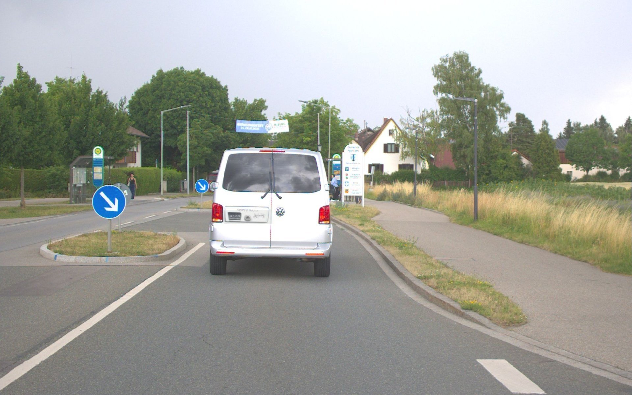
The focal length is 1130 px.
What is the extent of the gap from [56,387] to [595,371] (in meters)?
4.32

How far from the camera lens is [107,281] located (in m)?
15.7

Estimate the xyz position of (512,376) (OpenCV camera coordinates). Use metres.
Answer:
(1.58, 1.44, 8.93)

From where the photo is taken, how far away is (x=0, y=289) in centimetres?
1477

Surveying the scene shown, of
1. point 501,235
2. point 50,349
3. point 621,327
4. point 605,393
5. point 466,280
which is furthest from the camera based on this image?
point 501,235

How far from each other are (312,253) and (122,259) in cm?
454

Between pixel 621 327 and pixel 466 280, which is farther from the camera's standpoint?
pixel 466 280

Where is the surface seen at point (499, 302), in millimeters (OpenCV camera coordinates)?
(2176, 1274, 13256)

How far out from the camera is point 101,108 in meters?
64.5

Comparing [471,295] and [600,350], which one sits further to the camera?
[471,295]

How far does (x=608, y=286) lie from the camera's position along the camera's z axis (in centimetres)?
1632

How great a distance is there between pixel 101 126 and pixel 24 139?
16169 millimetres

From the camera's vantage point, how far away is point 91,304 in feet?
42.5

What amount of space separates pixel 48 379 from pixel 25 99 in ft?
156

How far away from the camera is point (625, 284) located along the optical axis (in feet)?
55.6

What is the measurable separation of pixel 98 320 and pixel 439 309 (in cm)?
415

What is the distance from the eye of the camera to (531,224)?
3146cm

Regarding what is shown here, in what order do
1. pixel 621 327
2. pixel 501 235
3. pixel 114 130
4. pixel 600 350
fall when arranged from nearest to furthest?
pixel 600 350, pixel 621 327, pixel 501 235, pixel 114 130

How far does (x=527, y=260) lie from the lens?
21453 millimetres

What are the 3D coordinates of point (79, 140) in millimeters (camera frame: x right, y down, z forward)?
(-13257, -2967, 63797)

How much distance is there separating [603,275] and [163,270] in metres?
7.14

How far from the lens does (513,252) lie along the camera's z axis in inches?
923

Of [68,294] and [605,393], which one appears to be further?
[68,294]
